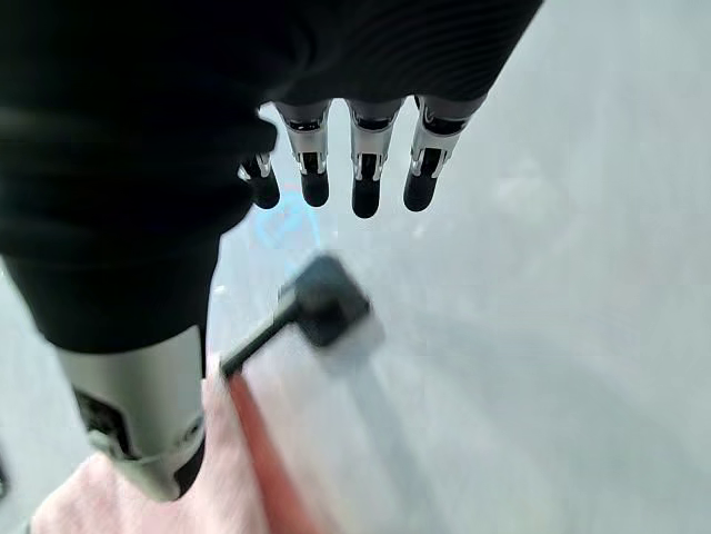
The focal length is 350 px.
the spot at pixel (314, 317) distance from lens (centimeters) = 29.4
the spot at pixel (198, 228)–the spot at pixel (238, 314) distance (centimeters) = 36.7
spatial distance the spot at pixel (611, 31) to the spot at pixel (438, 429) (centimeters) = 34.9
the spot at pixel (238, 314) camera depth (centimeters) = 40.8
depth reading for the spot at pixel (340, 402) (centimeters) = 35.2
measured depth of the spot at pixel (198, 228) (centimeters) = 5.5
